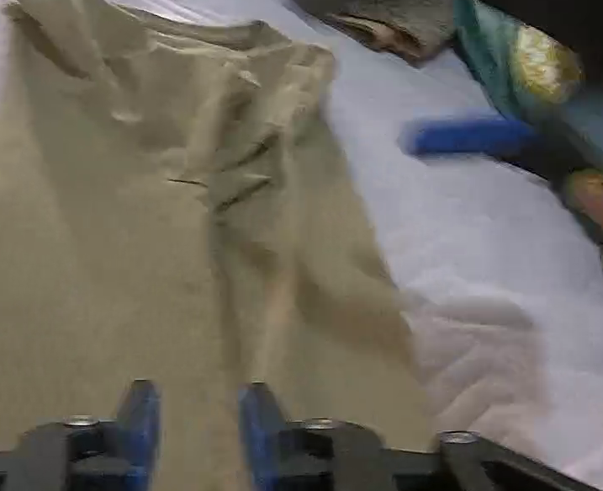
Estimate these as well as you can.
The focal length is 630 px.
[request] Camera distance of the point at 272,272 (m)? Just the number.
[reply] 0.318
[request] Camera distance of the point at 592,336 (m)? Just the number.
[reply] 0.471
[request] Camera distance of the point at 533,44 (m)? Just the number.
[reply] 0.642
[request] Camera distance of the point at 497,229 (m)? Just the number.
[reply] 0.513
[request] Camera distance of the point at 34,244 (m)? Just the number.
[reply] 0.278
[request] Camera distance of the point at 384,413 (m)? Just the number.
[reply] 0.297
